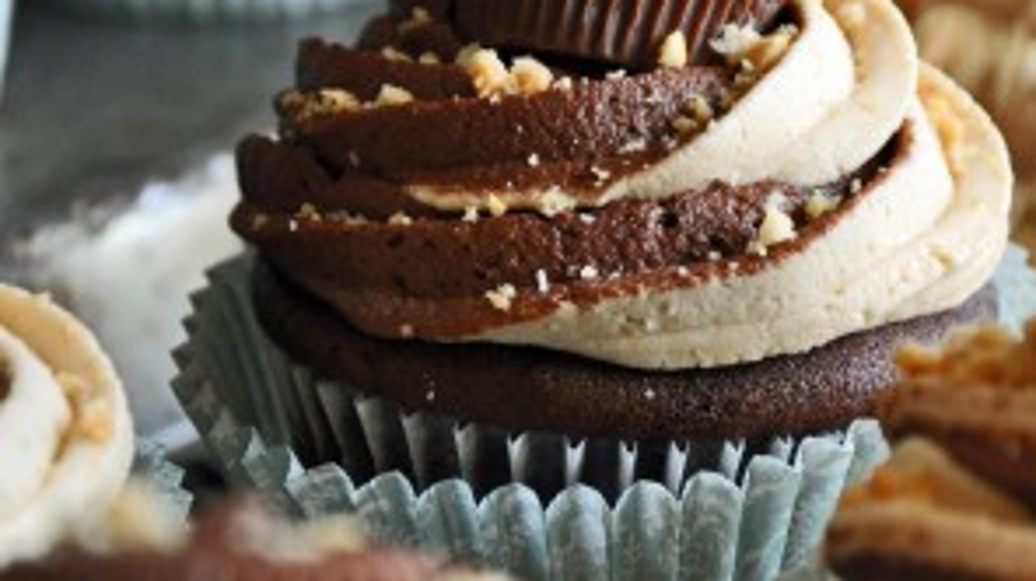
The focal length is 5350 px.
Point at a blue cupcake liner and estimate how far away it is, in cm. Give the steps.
Position in the image: (533, 523)
Opposite edges: (176, 397), (806, 558)
Span in the image = √((806 − 176)² + (558 − 397)²) = 650 px
True span ≈ 5.6 cm
Depth = focal length × true span / span in the image = 5350 × 5.6 / 650 = 46.1 cm
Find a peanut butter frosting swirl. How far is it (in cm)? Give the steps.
Position in the image: (631, 183)
Opposite edges: (246, 190), (1009, 183)
Span in the image = √((1009 − 246)² + (190 − 183)²) = 763 px
True span ≈ 6.4 cm
Depth = focal length × true span / span in the image = 5350 × 6.4 / 763 = 44.9 cm
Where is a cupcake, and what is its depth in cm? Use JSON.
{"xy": [596, 257], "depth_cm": 44.4}
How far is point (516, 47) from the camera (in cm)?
45.7
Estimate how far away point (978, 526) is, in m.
0.385
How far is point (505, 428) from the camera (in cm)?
45.1
